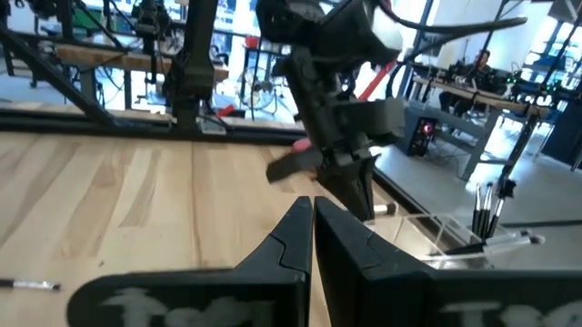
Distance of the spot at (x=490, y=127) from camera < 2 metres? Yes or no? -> No
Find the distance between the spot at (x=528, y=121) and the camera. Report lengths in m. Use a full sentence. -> In this image, the depth of the spot at (x=528, y=121) is roughly 3.00 metres.
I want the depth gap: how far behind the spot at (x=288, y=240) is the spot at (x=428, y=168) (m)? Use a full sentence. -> The depth gap between the spot at (x=288, y=240) and the farther spot at (x=428, y=168) is 3.08 metres.
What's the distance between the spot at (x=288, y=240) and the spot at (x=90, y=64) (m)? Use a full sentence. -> Measured in 3D, the distance from the spot at (x=288, y=240) to the spot at (x=90, y=64) is 1.71 metres.
